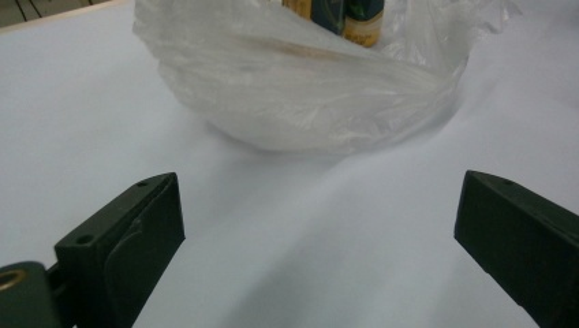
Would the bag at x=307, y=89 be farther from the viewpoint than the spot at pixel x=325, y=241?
Yes.
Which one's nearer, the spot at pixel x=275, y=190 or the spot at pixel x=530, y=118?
The spot at pixel x=275, y=190.
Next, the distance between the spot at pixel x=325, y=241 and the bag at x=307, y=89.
13.3 cm.
